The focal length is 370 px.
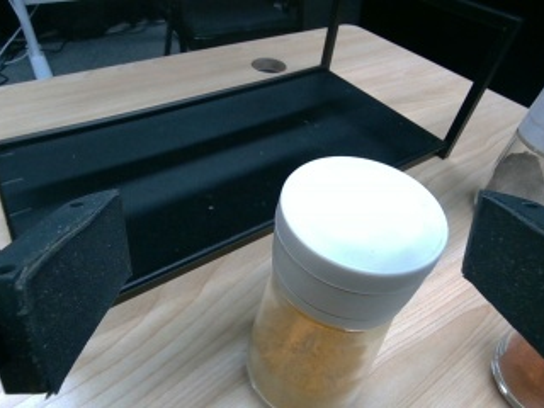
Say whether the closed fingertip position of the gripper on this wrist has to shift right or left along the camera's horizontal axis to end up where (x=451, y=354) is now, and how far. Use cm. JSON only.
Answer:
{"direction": "right", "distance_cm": 10.8}

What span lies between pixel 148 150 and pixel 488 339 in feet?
1.005

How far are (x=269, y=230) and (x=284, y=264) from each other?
160mm

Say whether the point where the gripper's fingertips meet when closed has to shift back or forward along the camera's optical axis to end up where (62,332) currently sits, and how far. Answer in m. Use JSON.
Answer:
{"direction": "back", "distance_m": 0.047}

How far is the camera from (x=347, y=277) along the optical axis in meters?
0.110

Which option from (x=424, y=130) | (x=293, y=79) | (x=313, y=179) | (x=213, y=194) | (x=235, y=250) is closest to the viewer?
(x=313, y=179)

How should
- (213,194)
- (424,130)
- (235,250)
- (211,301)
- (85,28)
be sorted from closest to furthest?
(211,301)
(235,250)
(213,194)
(424,130)
(85,28)

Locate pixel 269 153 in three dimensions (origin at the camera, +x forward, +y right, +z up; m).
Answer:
(0.348, -0.003, 0.047)

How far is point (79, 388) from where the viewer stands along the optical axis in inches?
7.91

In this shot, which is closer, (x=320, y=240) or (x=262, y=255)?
(x=320, y=240)

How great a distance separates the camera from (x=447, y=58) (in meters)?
1.139

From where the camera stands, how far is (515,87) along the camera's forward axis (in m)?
0.990

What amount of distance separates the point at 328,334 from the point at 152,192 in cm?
20.6

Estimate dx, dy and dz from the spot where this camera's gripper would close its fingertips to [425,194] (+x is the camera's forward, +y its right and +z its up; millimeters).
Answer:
(21, 48, 11)

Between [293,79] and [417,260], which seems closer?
[417,260]

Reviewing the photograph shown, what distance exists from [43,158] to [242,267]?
200 millimetres

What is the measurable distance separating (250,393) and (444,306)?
0.149 meters

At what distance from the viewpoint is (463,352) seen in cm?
23.9

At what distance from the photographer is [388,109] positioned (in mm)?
432

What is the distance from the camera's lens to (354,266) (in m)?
0.109

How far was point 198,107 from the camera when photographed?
15.61 inches

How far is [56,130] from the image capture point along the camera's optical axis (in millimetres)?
336

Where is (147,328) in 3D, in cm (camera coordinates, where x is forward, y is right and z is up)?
(22.9, -7.8, -7.8)

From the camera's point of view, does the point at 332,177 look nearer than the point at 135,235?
Yes

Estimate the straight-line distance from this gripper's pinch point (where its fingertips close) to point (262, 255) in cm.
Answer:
17.0

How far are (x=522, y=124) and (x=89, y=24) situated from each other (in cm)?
231.1

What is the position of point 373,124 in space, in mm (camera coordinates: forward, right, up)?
(404, 110, 86)
